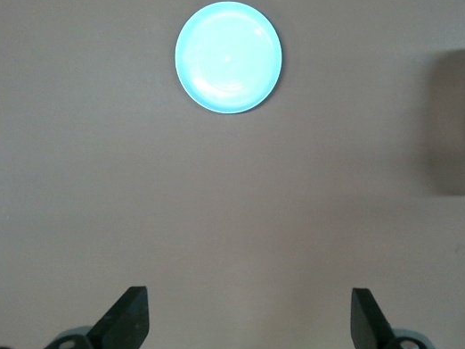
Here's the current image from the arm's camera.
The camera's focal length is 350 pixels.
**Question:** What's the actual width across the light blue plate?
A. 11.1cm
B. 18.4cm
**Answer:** B

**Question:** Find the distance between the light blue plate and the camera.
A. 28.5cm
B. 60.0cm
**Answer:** B

